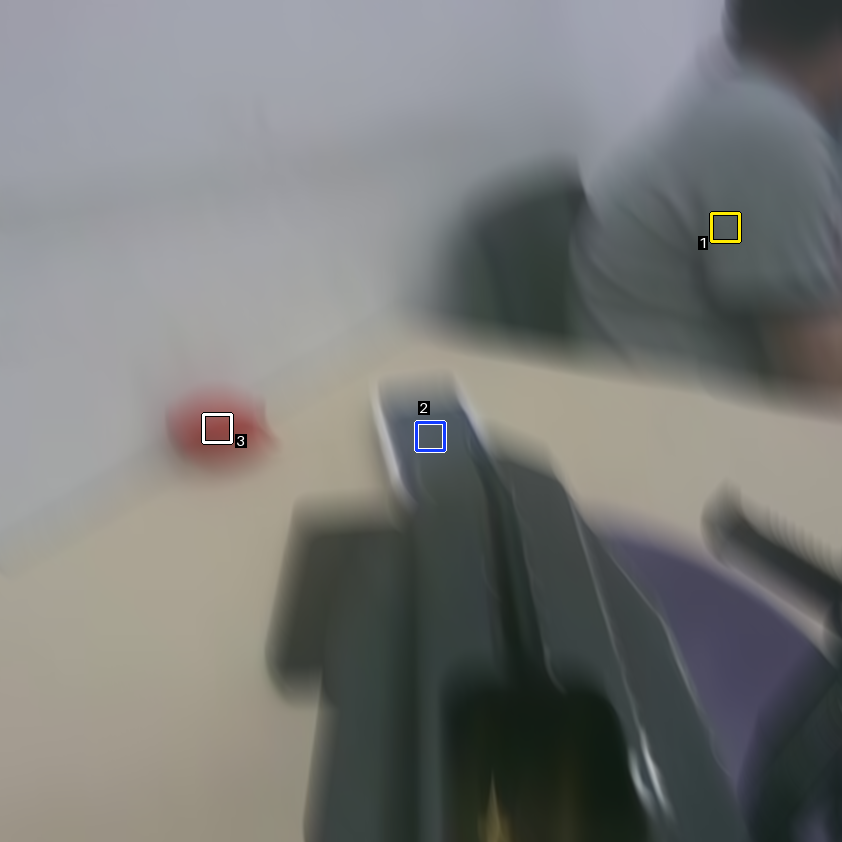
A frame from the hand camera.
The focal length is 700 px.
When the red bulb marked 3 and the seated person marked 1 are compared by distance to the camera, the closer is the red bulb.
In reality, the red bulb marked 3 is 5.2 cm wide.
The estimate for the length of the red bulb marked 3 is 8.5 cm.
